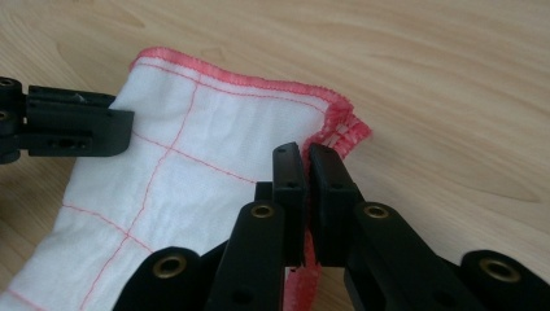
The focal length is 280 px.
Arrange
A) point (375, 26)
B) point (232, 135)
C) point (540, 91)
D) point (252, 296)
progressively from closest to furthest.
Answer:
point (252, 296) < point (232, 135) < point (540, 91) < point (375, 26)

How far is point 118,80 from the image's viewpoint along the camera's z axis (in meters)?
0.202

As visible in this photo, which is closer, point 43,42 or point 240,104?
point 240,104

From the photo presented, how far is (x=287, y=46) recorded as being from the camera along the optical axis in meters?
0.193

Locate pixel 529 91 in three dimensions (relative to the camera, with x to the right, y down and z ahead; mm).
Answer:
(139, -35, 152)

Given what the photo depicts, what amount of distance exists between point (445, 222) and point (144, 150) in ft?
0.483

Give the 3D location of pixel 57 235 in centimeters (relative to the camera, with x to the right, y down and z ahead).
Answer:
(-10.9, 4.0, 14.0)

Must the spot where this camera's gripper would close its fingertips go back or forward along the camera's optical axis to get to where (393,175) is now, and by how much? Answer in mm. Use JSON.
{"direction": "forward", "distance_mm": 31}

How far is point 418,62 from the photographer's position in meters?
0.171

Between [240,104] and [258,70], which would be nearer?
[240,104]

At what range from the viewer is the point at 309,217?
0.086 meters

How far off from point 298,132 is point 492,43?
0.481ft

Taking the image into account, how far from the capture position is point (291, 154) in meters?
0.091

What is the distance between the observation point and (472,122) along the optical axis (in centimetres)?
14.9

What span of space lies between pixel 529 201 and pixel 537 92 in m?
0.064

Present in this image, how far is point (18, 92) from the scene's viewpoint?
0.439 feet

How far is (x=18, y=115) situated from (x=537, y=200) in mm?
240

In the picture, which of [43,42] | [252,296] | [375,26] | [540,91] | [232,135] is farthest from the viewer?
[43,42]

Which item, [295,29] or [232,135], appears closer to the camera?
[232,135]

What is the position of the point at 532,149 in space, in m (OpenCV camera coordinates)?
(0.127, -0.003, 0.138)

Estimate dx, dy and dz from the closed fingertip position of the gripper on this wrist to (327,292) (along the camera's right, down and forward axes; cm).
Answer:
(1.4, 5.1, 0.6)

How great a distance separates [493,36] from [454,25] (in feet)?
0.076

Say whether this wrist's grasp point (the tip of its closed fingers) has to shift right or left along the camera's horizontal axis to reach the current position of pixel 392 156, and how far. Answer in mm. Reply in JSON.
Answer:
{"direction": "right", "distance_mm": 53}

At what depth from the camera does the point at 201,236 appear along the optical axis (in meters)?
0.120

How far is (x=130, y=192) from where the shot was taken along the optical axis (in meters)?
0.136

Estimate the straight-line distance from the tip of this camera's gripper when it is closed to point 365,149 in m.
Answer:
0.057

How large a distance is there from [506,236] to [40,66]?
1.057 ft
